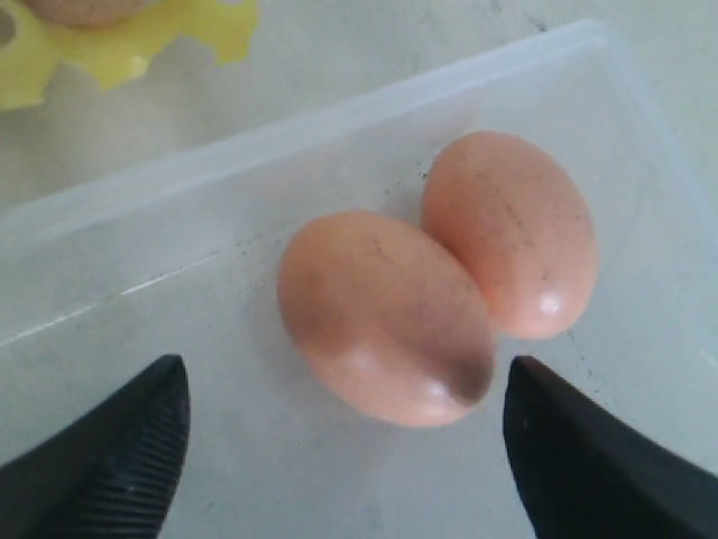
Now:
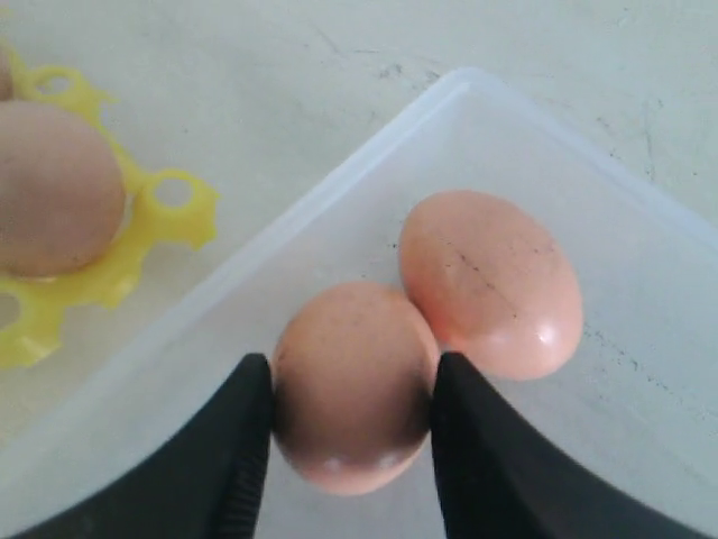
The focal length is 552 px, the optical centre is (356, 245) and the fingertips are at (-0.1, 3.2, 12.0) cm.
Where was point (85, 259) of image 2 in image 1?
[103, 15]
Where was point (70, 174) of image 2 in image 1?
out of view
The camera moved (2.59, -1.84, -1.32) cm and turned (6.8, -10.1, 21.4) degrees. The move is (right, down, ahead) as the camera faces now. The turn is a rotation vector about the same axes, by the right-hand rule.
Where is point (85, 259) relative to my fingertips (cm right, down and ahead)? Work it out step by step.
Same point in image 1: (103, 15)
Lens distortion: small
Corrected for the turn = (103, 15) rotated by (-6.8, 10.1, -21.4) degrees = (170, 179)
Disparity in x = 170 − 85 = 85 px
Pixels from centre = 170 − 356 = -186 px
Depth = (focal length × move right − pixels from centre × move ahead) / disparity = (552 × 2.59 − (-186) × (-1.32)) / 85 = (1429.68 − 245.52) / 85 = 1184.16 / 85 = 13.9 cm
Right of the camera = (x − centre x) × depth / focal length = (85 − 356) × 13.9 / 552 = -6.8 cm
Down from the camera = (y − centre y) × depth / focal length = (259 − 245) × 13.9 / 552 = 0.4 cm
Offset = (right, down, depth) − fingertips = (-6.8, 0.4, 13.9) − (-0.1, 3.2, 12.0) = (-6.7, -2.8, 1.9) cm
If I closed now, would that point be between the fingertips? no
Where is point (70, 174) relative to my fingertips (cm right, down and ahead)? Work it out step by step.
Same point in image 1: out of view, so can't triangulate
Estimated depth ≈ 12.6 cm
Right of the camera = (x − centre x) × depth / focal length = (70 − 356) × 12.6 / 552 = -6.5 cm
Down from the camera = (y − centre y) × depth / focal length = (174 − 245) × 12.6 / 552 = -1.6 cm
Offset = (right, down, depth) − fingertips = (-6.5, -1.6, 12.6) − (-0.1, 3.2, 12.0) = (-6.4, -4.8, 0.6) cm
If I closed now, would that point be between the fingertips? no
